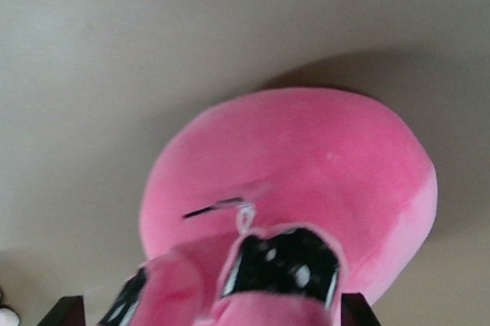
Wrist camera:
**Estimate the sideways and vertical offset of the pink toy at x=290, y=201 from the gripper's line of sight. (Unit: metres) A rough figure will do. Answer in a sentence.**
Shift 0.03 metres to the right and 0.03 metres up.

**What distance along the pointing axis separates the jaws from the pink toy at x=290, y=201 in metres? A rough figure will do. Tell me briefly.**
Still 0.04 metres.

